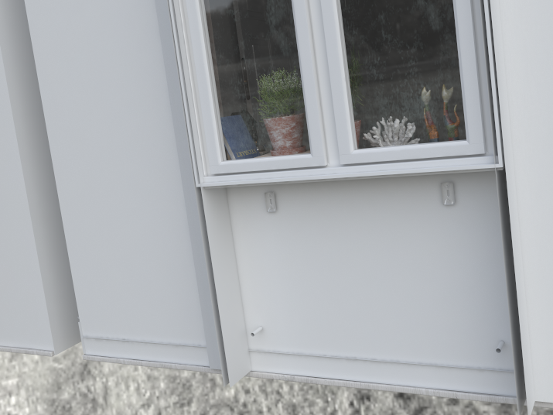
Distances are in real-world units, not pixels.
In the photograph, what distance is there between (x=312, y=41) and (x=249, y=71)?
0.86 ft

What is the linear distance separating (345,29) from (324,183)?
22.1 inches

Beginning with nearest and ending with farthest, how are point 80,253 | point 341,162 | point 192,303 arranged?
point 341,162 → point 192,303 → point 80,253

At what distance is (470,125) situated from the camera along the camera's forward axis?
209cm

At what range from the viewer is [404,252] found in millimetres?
2416

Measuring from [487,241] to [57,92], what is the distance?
6.28 feet

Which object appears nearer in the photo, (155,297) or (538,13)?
(538,13)

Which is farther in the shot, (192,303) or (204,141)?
(192,303)

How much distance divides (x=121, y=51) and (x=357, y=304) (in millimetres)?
1395

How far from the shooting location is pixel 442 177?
2303 millimetres

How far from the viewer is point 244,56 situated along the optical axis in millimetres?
2413

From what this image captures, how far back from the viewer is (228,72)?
245 cm

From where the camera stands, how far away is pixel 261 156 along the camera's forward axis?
246 centimetres

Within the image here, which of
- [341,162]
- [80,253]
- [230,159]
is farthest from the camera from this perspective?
[80,253]

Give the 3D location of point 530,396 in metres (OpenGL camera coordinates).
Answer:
(0.80, -0.59, -2.23)

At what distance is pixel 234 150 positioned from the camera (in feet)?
8.23

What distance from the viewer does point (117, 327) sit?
10.2 ft

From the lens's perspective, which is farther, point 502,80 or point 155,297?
point 155,297

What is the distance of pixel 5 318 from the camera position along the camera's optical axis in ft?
11.4

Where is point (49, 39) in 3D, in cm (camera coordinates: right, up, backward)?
(-100, 74, -296)

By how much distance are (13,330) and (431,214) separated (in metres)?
2.25

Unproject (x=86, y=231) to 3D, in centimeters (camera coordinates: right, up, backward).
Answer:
(-87, -11, -309)

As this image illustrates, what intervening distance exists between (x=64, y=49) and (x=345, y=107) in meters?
1.38
